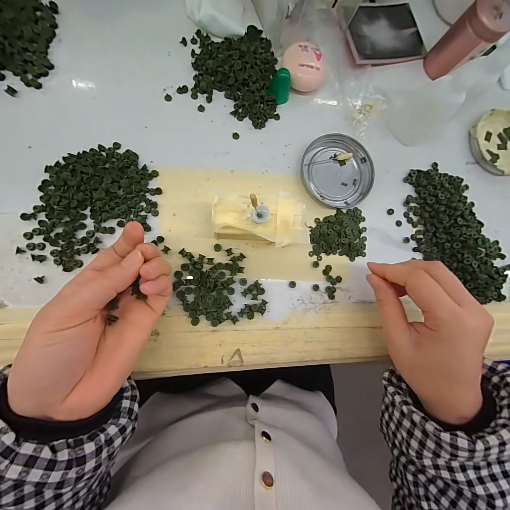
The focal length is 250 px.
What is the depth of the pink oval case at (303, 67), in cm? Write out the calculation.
Edge pixels: (303, 41), (303, 92)
Real span ≈ 5.4 cm
Apparent span = 92 - 41 = 51 px
Depth = focal length * real span / apparent span = 250 * 5.4 / 51 = 26.5 cm
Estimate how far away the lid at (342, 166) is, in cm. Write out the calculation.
Edge pixels: (337, 133), (337, 208)
Real span ≈ 8.1 cm
Apparent span = 208 - 133 = 75 px
Depth = focal length * real span / apparent span = 250 * 8.1 / 75 = 27.0 cm
